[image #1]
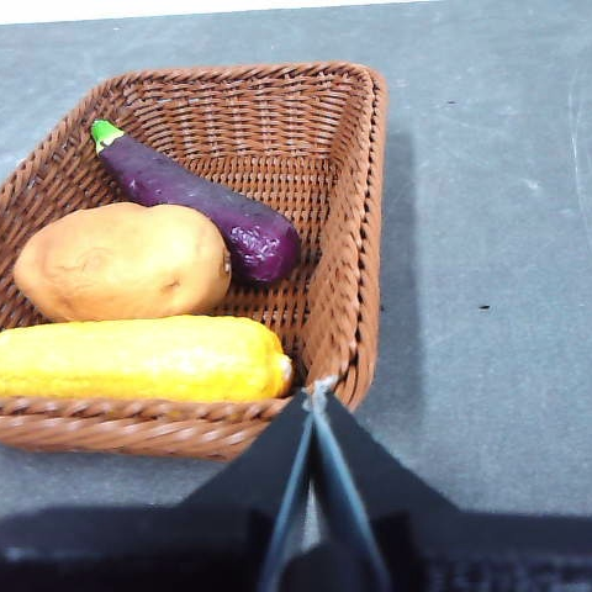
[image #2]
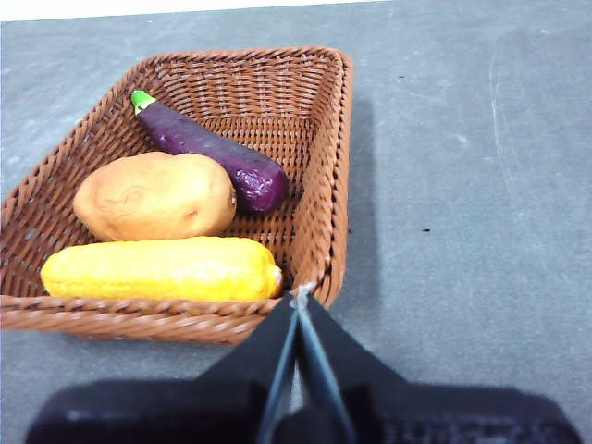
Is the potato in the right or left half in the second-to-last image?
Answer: Left.
